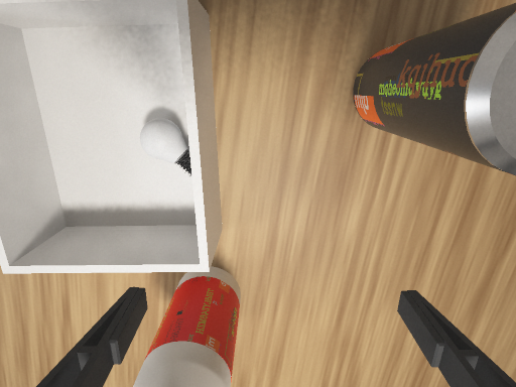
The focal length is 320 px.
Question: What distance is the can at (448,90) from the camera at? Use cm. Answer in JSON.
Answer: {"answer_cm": 10.1}

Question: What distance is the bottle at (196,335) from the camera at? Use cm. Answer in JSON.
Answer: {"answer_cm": 18.8}

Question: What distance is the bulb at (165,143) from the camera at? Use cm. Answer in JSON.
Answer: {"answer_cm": 20.0}

